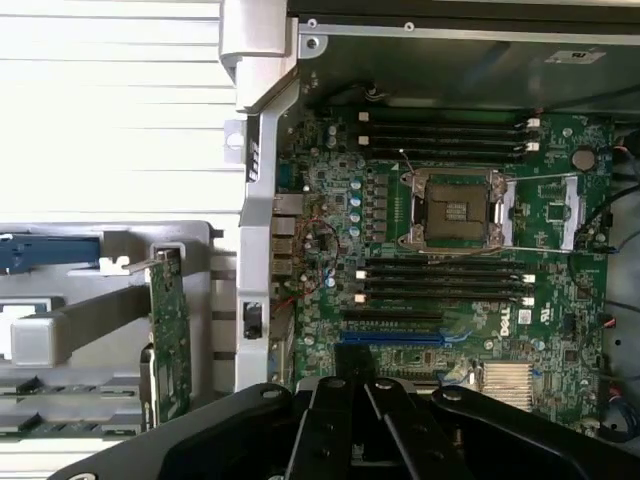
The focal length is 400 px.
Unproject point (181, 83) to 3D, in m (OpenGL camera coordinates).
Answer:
(-0.129, 0.151, -0.367)

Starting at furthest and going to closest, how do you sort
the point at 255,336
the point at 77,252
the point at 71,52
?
the point at 71,52 → the point at 77,252 → the point at 255,336

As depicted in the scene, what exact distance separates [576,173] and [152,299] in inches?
15.07

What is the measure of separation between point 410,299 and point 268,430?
28.4 cm

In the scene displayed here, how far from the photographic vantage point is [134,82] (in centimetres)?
36.7

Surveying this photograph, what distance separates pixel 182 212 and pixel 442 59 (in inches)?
10.15

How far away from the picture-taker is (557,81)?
0.949 ft

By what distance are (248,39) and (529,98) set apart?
0.25 meters

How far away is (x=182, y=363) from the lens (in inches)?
13.69

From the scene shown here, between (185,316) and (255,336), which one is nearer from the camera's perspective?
(255,336)

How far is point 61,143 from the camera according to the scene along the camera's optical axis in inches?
14.52

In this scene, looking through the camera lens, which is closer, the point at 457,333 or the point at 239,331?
the point at 239,331

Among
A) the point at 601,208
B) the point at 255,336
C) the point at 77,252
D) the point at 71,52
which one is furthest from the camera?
the point at 71,52

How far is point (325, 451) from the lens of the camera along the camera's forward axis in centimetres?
7.6

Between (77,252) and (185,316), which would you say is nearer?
(77,252)

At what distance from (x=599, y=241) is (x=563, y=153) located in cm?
8.9

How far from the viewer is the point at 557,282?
36.4 centimetres

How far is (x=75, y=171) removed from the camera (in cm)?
37.0

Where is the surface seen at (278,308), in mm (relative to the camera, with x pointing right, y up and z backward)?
(-34, -53, -326)

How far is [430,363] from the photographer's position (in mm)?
367

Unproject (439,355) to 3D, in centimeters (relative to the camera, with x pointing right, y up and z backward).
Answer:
(11.2, -10.4, -36.7)

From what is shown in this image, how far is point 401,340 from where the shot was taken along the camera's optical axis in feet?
1.19

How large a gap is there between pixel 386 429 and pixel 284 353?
0.583 feet
